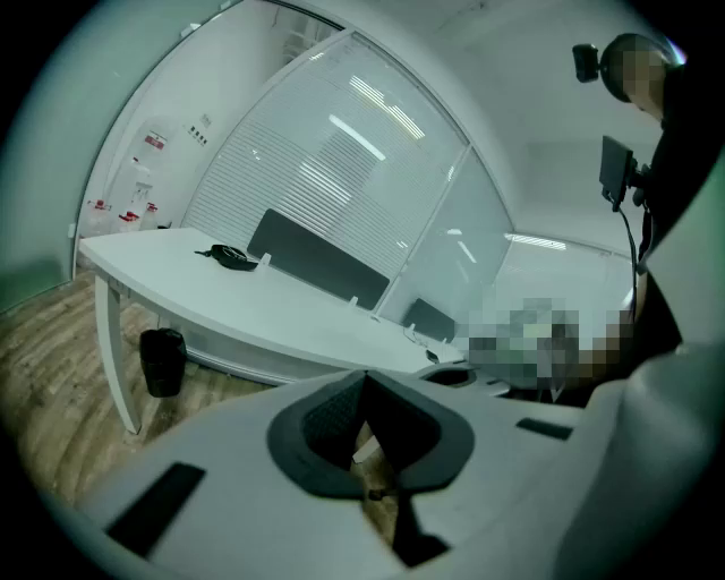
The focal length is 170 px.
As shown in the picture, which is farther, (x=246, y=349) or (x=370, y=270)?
(x=370, y=270)

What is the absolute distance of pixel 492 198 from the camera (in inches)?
52.16

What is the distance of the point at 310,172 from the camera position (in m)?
0.731

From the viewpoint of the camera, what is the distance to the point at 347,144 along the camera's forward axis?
74.9 centimetres

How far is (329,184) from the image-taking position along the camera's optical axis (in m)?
0.785

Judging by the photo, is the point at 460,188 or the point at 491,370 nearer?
the point at 491,370

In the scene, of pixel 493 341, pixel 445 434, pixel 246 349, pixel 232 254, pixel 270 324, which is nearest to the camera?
pixel 445 434

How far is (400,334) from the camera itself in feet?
3.194

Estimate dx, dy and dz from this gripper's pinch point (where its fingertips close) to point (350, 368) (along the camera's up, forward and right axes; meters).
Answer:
(-0.146, 0.297, -0.039)

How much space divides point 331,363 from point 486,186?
1894 mm

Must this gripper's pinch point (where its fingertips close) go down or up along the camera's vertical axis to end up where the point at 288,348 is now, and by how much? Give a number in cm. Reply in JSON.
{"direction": "down", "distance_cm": 6.7}

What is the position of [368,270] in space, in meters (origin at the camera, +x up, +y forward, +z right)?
(0.114, 0.977, 0.032)

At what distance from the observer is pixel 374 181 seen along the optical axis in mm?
875

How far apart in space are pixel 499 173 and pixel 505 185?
0.599 feet

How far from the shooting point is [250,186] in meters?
0.637

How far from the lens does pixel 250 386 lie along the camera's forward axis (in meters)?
0.848

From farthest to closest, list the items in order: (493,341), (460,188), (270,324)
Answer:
(460,188)
(270,324)
(493,341)

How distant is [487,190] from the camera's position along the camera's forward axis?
1270 millimetres

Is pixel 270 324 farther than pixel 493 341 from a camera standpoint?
Yes

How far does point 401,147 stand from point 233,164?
93.7cm

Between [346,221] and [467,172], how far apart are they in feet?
3.744

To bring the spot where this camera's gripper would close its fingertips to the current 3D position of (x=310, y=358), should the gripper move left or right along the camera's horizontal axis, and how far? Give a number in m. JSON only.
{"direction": "left", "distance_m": 0.123}

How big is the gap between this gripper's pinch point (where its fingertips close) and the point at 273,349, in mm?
284

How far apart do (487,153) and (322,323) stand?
1954 millimetres

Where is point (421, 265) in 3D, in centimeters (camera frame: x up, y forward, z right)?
(17.3, 117.5, 42.0)

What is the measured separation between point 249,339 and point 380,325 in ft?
2.304

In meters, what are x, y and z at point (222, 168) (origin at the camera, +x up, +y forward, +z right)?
(0.557, 0.547, -0.641)
